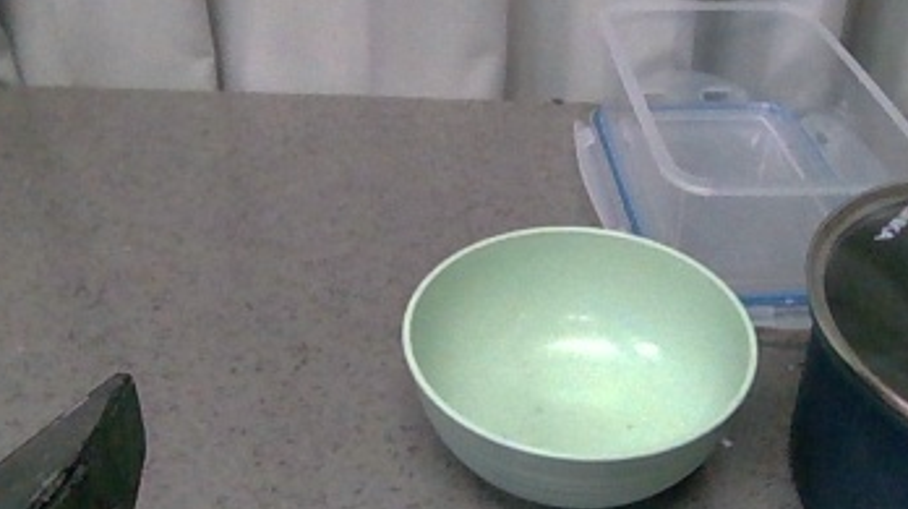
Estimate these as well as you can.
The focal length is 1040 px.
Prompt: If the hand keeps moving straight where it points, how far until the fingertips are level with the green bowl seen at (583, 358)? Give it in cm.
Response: Looking down the gripper's axis, the fingertips are behind the green bowl seen at (583, 358) by 27.4 centimeters.

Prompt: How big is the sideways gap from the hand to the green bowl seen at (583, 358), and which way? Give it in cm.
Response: With respect to the gripper tips, the lateral displacement of the green bowl seen at (583, 358) is 4.2 centimeters to the right.

